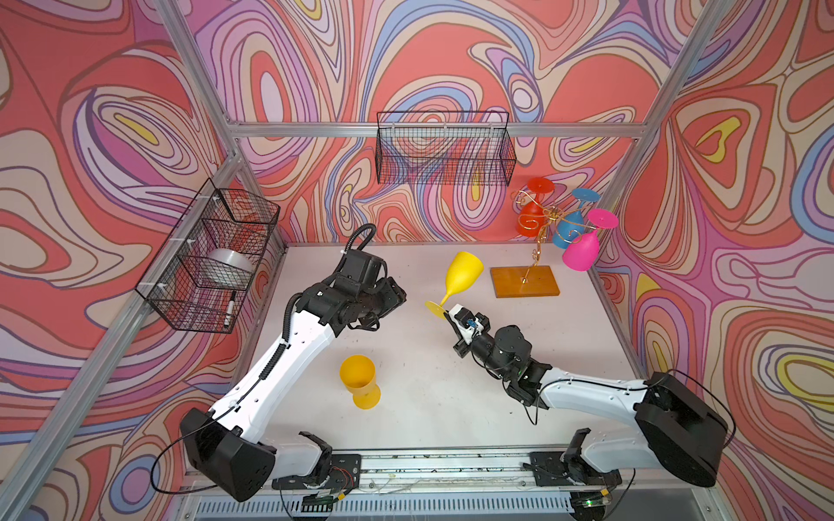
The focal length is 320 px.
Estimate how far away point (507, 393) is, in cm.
64.0
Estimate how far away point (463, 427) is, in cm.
81.9
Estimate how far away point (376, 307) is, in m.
0.635
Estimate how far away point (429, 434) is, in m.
0.816
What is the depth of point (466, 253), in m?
0.837
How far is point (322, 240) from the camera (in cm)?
126.5
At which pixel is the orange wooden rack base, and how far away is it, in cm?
(527, 281), 110.5 cm
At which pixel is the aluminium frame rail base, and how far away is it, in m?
(479, 484), 0.739 m
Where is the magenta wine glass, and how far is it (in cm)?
(581, 252), 89.0 cm
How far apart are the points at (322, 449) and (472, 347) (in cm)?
37.2
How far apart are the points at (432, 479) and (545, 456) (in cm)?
27.6
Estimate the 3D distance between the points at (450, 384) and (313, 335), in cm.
52.9
